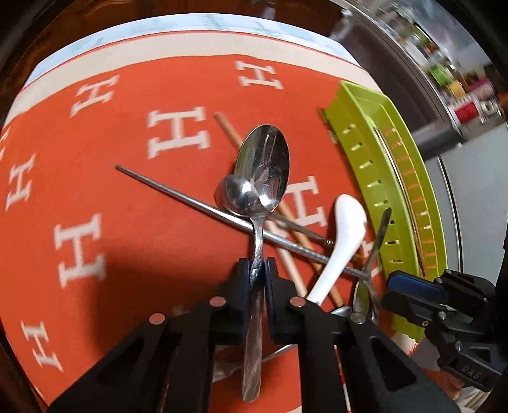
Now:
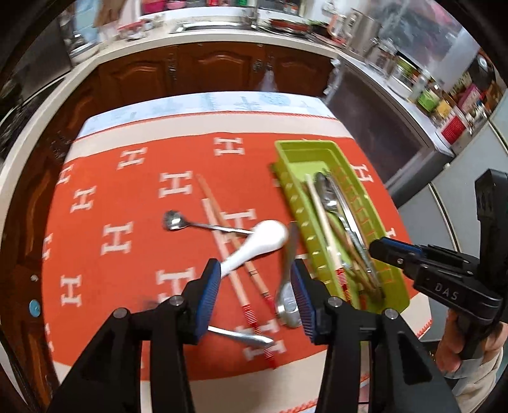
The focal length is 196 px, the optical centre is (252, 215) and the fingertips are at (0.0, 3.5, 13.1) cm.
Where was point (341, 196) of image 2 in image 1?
[395, 165]
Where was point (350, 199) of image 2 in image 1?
[404, 172]
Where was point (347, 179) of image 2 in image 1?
[402, 147]
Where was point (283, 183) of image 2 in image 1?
[342, 140]
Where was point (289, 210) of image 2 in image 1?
[354, 180]
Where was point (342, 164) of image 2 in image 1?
[398, 127]
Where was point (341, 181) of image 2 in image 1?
[392, 145]
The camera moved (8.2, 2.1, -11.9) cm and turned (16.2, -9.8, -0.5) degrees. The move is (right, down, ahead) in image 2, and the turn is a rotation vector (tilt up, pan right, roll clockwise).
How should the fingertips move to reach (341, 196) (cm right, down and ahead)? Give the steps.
Same point in image 1: (395, 165)
Lens distortion: too large to triangulate
Estimated depth ~ 30.5 cm
Right of the camera ~ 15.0 cm
Down from the camera ~ -3.2 cm
From the fingertips = (right, down, depth) - fingertips = (15.0, -3.2, 30.5) - (0.0, 3.5, 13.1) = (15.0, -6.7, 17.4) cm
Would closing now pinch that exact spot? no
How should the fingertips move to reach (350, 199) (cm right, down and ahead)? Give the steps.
Same point in image 1: (404, 172)
Lens distortion: too large to triangulate
Estimated depth ~ 29.7 cm
Right of the camera ~ 16.2 cm
Down from the camera ~ -2.6 cm
From the fingertips = (right, down, depth) - fingertips = (16.2, -2.6, 29.7) - (0.0, 3.5, 13.1) = (16.2, -6.1, 16.6) cm
Would closing now pinch that exact spot? no
